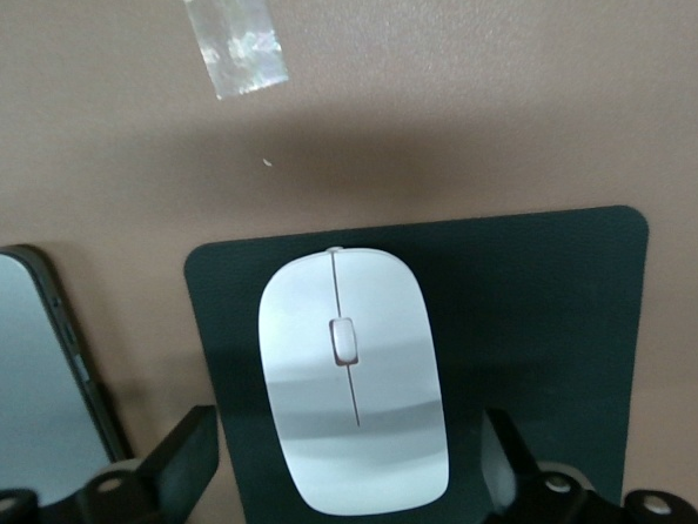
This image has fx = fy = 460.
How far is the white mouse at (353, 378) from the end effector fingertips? The gap is 21 millimeters.
